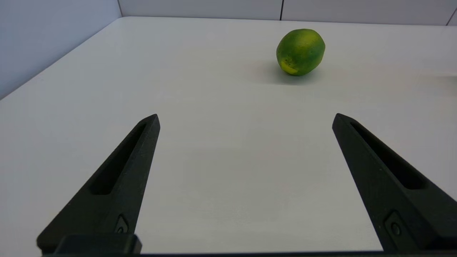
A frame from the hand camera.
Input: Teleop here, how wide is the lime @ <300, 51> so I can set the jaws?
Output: ~6.9 centimetres
